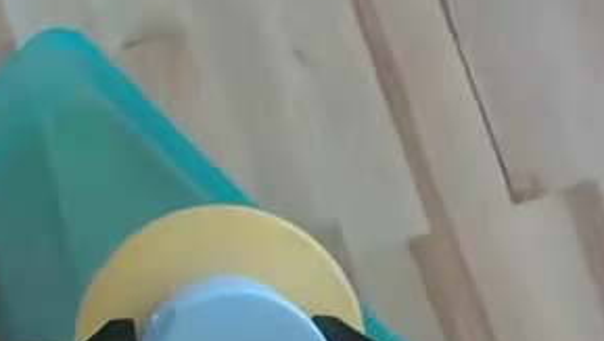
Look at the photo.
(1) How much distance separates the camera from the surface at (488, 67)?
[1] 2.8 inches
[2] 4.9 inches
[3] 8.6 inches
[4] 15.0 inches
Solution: 4
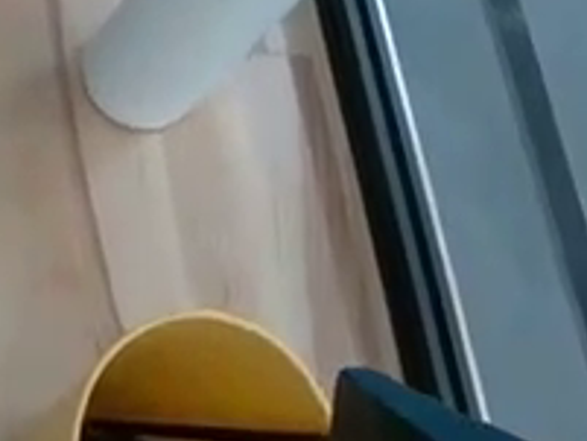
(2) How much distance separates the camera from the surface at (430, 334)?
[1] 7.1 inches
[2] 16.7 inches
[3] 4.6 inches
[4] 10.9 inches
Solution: 2
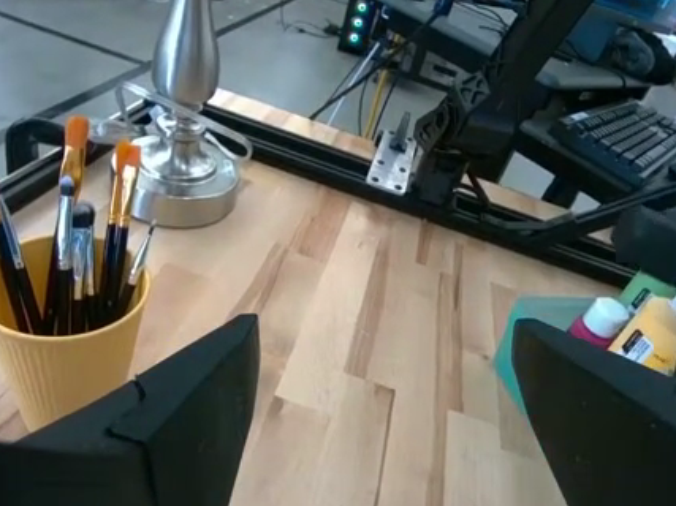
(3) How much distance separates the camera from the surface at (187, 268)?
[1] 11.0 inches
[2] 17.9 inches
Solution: 2
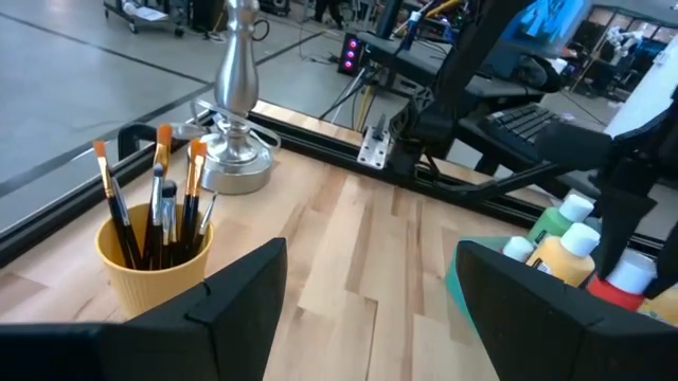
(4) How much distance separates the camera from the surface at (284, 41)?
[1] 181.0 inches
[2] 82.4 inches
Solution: 1
